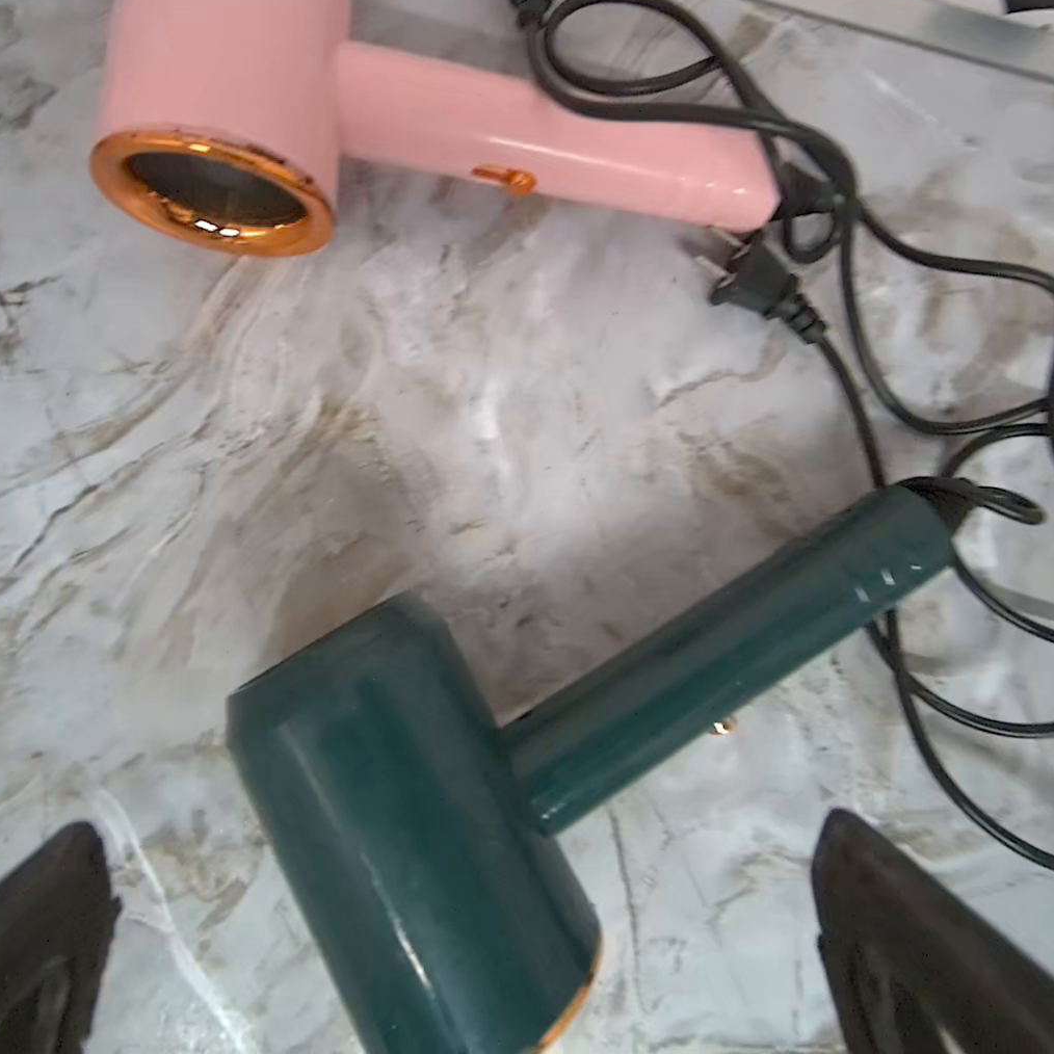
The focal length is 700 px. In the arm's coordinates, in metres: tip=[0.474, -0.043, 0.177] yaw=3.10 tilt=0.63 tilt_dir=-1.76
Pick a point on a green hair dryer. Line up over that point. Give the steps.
Green hair dryer: pixel (403, 832)
Where the gripper would land: (424, 712)
Error right in the image ≈ -0.006 m
Error up in the image ≈ -0.027 m
Image right, in the arm's axes = (cos(yaw), sin(yaw)) = (cos(3.10), sin(3.10)) = (-0.999, 0.042)
Image up, in the arm's axes = (-sin(yaw), cos(yaw)) = (-0.042, -0.999)
Move = error right · image right + error up · image up = -0.006 · (-0.999, 0.042) + (-0.027) · (-0.042, -0.999) = (0.007, 0.027) m
New position = tip + move = (0.474, -0.043) + (0.007, 0.027) = (0.481, -0.016) m
Length of the move = √(0.007² + 0.027²) = 0.028 m
Lined up before moving (within 0.02 m)? 0.028 ≥ 0.02, so no
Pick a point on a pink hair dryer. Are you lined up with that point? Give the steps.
Pink hair dryer: pixel (232, 24)
Where the gripper would land: (424, 712)
Error right in the image ≈ -0.057 m
Error up in the image ≈ 0.183 m
Image right, in the arm's axes = (cos(yaw), sin(yaw)) = (cos(3.10), sin(3.10)) = (-0.999, 0.042)
Image up, in the arm's axes = (-sin(yaw), cos(yaw)) = (-0.042, -0.999)
Move = error right · image right + error up · image up = -0.057 · (-0.999, 0.042) + 0.183 · (-0.042, -0.999) = (0.049, -0.185) m
New position = tip + move = (0.474, -0.043) + (0.049, -0.185) = (0.523, -0.228) m
Length of the move = √(0.049² + (-0.185)²) = 0.191 m
Lined up (within 0.02 m)? 0.191 ≥ 0.02, so no
